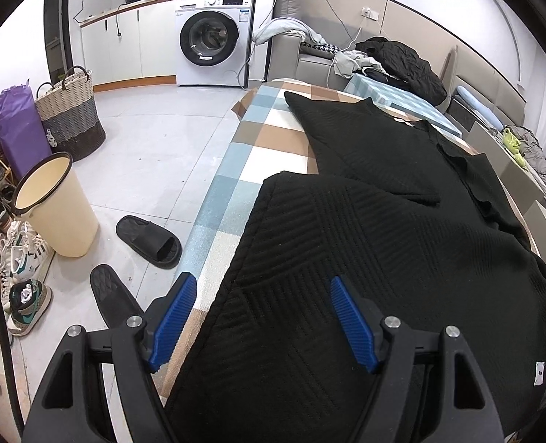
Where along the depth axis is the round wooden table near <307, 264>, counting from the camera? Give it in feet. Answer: I'd need a view that shows the round wooden table, and this one doesn't.
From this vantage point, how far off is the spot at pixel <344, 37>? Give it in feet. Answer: The spot at pixel <344, 37> sits about 5.6 feet away.
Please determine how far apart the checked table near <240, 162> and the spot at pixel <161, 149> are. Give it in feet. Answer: Approximately 3.7 feet.
